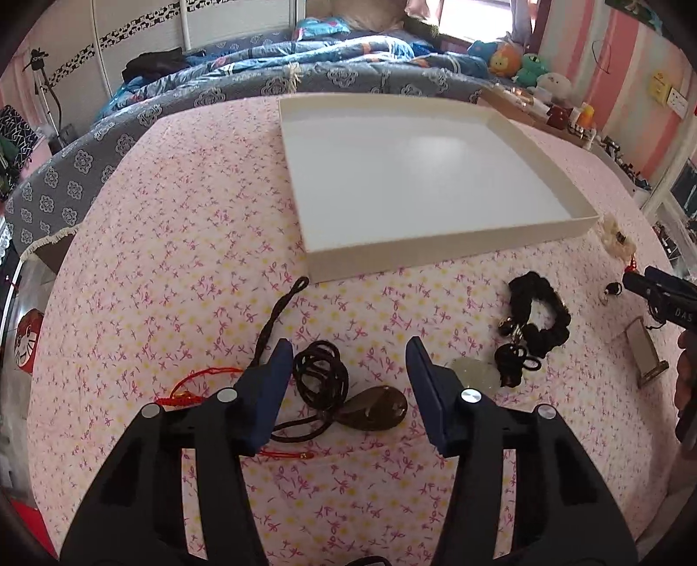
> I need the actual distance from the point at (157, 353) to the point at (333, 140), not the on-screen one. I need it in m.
0.260
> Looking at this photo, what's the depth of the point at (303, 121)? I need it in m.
0.286
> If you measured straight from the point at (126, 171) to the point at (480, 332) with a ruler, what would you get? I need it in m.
0.421
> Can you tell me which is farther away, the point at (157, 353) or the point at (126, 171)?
point at (126, 171)
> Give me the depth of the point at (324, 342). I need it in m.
0.150
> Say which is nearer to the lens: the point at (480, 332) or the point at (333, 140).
point at (480, 332)
